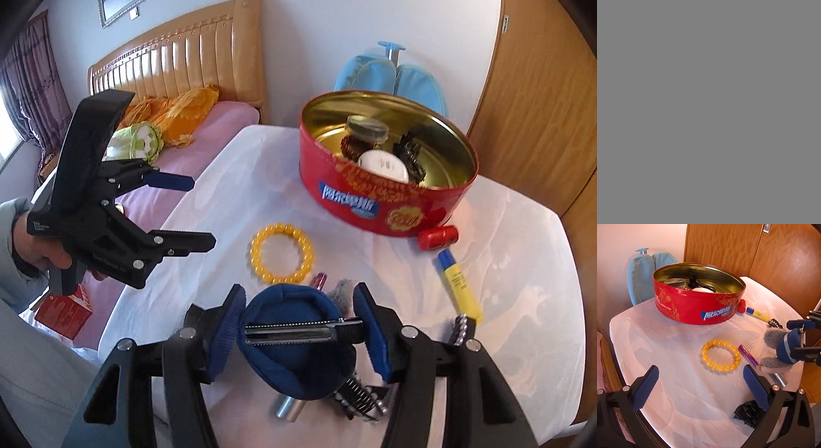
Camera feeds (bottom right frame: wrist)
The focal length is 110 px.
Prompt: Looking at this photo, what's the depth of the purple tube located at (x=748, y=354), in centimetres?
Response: 21.2 cm

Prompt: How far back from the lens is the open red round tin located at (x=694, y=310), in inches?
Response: 8.4 in

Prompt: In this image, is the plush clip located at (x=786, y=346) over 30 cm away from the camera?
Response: no

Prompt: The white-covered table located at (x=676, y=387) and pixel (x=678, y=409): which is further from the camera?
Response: the white-covered table located at (x=676, y=387)

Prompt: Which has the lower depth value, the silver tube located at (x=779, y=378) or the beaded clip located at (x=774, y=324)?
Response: the silver tube

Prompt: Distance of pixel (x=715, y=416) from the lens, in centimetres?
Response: 13.4 cm

